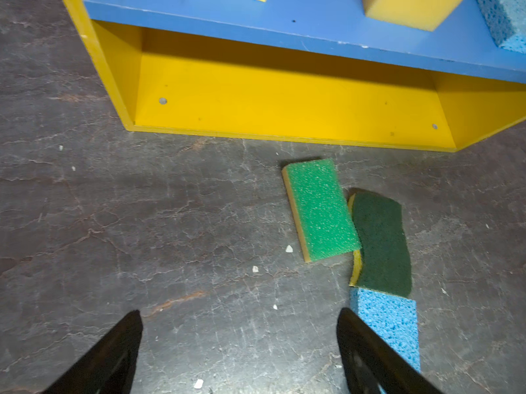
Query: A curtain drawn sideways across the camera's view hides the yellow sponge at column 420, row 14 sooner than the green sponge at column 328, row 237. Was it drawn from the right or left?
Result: right
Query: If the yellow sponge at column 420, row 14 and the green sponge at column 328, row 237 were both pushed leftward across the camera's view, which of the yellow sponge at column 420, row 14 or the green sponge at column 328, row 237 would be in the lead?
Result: the green sponge
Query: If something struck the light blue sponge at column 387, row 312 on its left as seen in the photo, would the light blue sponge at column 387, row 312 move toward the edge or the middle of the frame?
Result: the edge
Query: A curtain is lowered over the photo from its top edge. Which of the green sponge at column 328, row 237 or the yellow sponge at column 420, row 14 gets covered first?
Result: the yellow sponge
